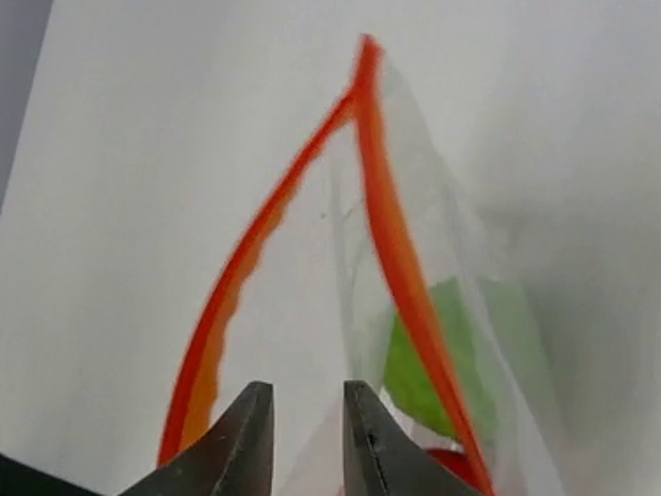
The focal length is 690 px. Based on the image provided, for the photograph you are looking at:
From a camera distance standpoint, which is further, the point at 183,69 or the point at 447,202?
the point at 183,69

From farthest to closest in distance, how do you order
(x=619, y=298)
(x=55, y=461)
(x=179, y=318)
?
1. (x=55, y=461)
2. (x=179, y=318)
3. (x=619, y=298)

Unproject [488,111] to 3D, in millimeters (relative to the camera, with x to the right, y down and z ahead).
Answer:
(86, -74, 381)

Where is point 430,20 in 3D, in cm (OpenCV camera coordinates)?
(5.9, -13.4, 41.8)

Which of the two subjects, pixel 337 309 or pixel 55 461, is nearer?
pixel 337 309

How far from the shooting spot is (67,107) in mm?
645

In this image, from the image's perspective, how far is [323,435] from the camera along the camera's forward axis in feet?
1.293

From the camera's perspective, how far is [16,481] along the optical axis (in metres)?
0.141

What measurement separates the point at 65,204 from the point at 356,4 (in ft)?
1.052

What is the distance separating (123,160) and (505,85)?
331mm

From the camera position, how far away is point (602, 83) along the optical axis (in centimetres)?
34.7

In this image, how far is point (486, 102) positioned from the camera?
1.256 ft

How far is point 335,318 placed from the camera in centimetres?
41.3

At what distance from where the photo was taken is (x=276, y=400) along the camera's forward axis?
42.4 cm

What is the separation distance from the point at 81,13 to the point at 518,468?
1.880ft

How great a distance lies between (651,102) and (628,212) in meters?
0.054

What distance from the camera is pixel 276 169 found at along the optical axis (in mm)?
467

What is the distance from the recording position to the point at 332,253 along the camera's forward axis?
424mm

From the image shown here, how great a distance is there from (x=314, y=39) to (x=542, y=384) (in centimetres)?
27.4

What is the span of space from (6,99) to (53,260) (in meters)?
0.243

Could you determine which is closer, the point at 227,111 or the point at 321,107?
the point at 321,107

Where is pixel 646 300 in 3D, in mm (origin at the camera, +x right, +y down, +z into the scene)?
(144, 24, 312)

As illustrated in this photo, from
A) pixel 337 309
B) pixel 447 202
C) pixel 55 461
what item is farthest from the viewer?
pixel 55 461
